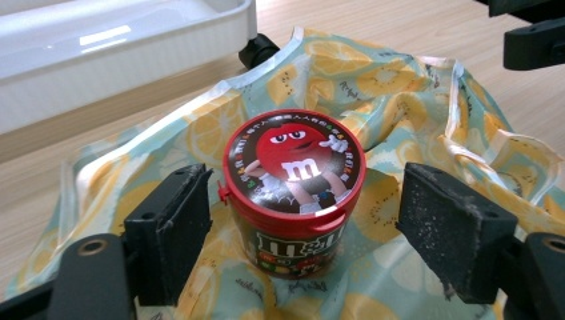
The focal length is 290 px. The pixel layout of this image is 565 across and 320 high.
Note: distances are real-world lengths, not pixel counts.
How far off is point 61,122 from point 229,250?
0.198m

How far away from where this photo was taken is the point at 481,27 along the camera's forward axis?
0.387 m

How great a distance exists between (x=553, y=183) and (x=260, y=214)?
0.153 meters

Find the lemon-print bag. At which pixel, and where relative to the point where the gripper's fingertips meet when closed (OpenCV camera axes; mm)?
(412, 106), offset (84, -46, 93)

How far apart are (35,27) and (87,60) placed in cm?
16.6

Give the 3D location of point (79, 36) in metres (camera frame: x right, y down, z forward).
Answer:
(-0.198, -0.121, 0.280)

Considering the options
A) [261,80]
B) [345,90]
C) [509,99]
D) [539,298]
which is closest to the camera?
[539,298]

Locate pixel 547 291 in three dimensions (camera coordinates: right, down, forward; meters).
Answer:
(0.046, 0.023, 0.050)

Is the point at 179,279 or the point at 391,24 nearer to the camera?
the point at 179,279

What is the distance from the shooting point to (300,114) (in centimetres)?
14.4

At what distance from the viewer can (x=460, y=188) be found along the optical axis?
78mm

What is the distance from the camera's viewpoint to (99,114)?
0.843ft

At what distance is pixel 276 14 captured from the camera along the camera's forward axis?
412 millimetres

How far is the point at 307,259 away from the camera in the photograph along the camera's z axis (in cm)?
13.8

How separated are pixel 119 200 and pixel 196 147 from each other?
4.4cm

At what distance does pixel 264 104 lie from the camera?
0.569 feet

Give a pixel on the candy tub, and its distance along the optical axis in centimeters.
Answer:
[293, 191], 11.6 centimeters

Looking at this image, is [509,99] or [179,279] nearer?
[179,279]

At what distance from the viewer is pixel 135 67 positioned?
0.209 meters
